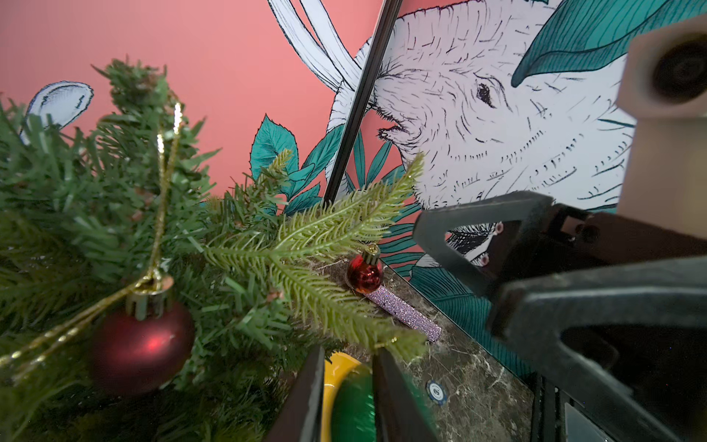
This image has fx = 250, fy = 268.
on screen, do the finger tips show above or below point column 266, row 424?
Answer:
above
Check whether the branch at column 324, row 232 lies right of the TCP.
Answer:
no
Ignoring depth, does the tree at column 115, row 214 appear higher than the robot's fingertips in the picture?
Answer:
yes
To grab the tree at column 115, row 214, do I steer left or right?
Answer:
left
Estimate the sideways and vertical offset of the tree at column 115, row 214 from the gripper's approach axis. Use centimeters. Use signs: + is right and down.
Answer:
[-7.3, -5.3]
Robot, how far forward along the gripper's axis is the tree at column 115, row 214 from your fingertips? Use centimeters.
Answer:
0.7
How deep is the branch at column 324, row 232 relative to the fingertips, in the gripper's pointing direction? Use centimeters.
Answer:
5.3
